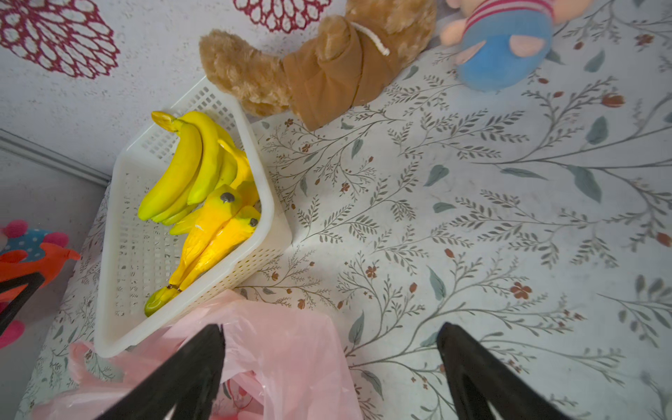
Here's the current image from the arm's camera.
(1) Taking rightward in the camera view as positive, is the sideways position of the yellow banana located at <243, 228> minus that of the gripper positive or negative?
A) negative B) positive
Solution: A
(2) Which border of the image, right or left, is nearer to the white basket located at <141, 251>?
A) right B) left
Solution: B
